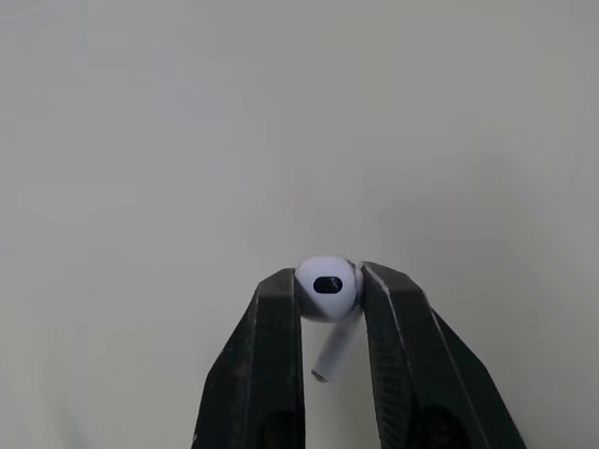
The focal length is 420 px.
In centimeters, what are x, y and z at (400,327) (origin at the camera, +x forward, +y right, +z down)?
(7.1, 1.7, 1.8)

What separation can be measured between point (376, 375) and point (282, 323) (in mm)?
23

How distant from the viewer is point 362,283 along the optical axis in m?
0.097

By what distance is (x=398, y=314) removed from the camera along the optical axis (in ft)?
0.240

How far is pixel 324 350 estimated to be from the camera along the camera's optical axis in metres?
0.106

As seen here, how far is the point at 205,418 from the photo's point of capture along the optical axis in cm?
6.1

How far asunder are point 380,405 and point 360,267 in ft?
0.111

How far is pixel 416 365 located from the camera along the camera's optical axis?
0.211 ft

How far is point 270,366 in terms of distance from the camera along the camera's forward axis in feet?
0.216

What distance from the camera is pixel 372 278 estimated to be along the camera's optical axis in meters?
0.091

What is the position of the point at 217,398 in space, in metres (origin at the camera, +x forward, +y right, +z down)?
(0.064, -0.013, 0.027)

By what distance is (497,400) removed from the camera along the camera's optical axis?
2.46 inches

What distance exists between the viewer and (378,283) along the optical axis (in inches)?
3.38

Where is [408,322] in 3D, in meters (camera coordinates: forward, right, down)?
(0.071, 0.019, 0.017)
